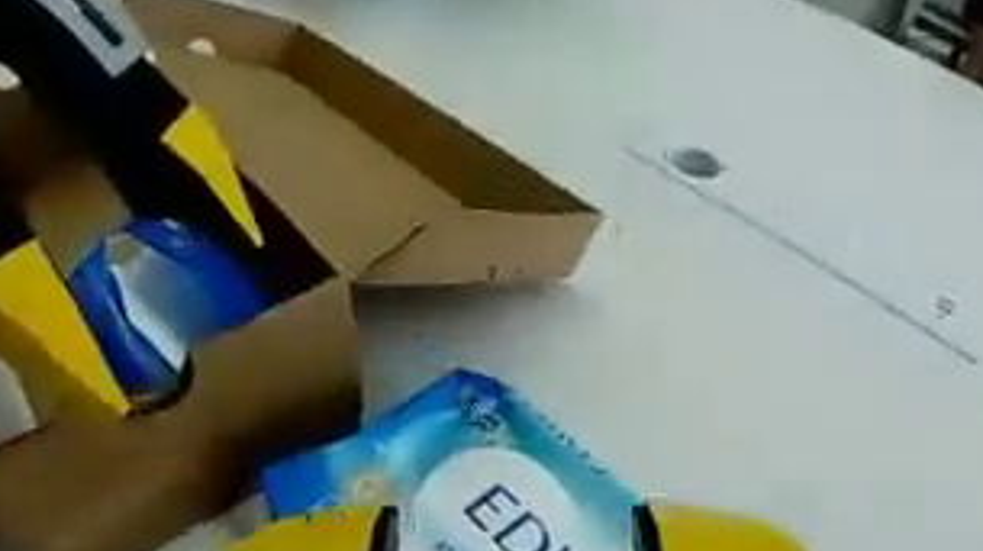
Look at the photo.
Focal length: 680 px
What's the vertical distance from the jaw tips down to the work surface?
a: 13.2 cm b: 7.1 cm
a: 13.2 cm
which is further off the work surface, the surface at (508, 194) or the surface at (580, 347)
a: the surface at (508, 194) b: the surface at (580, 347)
a: the surface at (508, 194)
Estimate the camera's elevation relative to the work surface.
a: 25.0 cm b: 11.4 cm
a: 25.0 cm
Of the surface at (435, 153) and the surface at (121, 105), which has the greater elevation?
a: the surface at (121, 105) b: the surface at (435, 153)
a: the surface at (121, 105)
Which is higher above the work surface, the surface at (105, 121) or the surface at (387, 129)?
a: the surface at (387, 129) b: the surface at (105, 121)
b: the surface at (105, 121)
